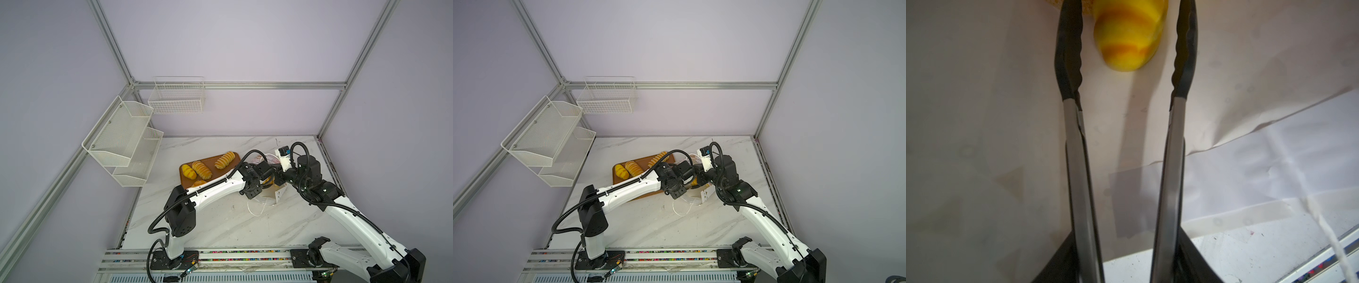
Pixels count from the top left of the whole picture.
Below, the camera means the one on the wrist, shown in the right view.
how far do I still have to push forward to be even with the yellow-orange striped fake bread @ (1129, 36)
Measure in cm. 11.8
